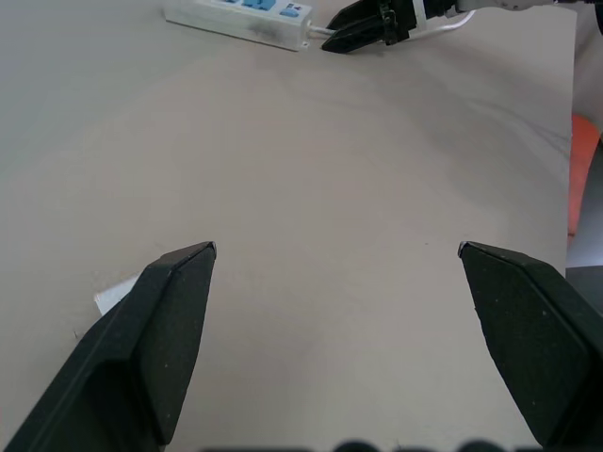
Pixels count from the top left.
whats closer to the camera pixel (519, 352) or pixel (376, 87) pixel (519, 352)
How far back from the lens is pixel (318, 24)? ~436 mm
Can you tell how far pixel (563, 417) is from the camera? ~63 mm
Pixel (375, 60) closer than 300 mm to the lens? (yes/no) no
Which would the camera see as farther away: pixel (465, 113) or pixel (475, 294)? pixel (465, 113)
